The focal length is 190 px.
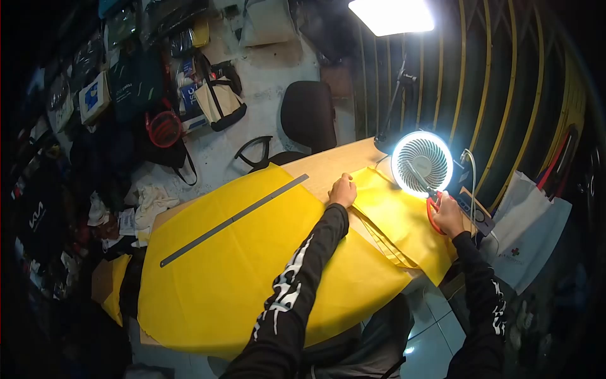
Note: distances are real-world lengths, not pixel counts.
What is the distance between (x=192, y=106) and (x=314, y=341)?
121.2cm

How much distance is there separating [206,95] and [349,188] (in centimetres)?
92.8

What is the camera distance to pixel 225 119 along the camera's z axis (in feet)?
3.26

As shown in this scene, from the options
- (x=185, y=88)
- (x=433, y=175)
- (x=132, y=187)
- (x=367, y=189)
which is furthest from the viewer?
(x=132, y=187)

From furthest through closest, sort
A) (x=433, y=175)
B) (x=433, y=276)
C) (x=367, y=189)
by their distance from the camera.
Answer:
(x=367, y=189)
(x=433, y=175)
(x=433, y=276)

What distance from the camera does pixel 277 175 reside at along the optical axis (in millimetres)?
714

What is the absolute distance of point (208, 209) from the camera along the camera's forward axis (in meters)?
0.65

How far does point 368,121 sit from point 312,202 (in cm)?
91.1

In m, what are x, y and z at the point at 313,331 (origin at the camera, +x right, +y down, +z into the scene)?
(0.012, 0.305, 0.353)

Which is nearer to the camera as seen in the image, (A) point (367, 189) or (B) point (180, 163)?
(A) point (367, 189)

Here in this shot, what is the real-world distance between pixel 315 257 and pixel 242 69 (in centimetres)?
115.8

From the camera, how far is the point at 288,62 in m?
1.04

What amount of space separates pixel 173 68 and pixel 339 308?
134.0 cm

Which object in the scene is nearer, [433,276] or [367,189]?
[433,276]

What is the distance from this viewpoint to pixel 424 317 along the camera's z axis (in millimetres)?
795

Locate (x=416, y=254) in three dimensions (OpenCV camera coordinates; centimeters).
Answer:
(26.2, 14.3, 39.6)

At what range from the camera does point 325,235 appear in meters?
0.38

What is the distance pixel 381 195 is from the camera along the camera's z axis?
0.54m

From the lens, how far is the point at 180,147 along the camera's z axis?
107.9 cm

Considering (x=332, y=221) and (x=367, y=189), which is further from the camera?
(x=367, y=189)

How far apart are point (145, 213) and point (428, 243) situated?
1687 mm

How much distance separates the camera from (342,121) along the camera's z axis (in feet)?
4.30

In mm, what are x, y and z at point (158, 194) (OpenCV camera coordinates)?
(-1189, 3, 1220)
